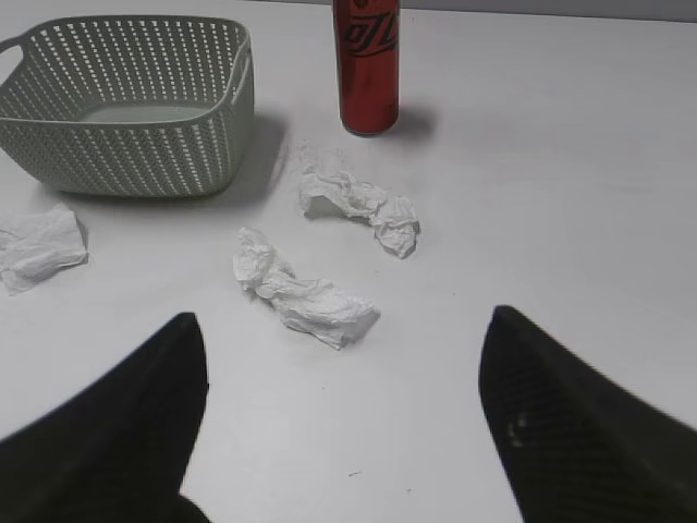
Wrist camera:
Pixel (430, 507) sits 290 mm from the camera.
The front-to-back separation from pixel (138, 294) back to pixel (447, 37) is 197 mm.
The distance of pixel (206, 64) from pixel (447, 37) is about 263 mm.
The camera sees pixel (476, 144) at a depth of 475 mm.
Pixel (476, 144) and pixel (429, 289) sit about 163 mm from each other.
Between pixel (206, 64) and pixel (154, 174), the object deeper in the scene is pixel (206, 64).
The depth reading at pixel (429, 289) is 379 mm.
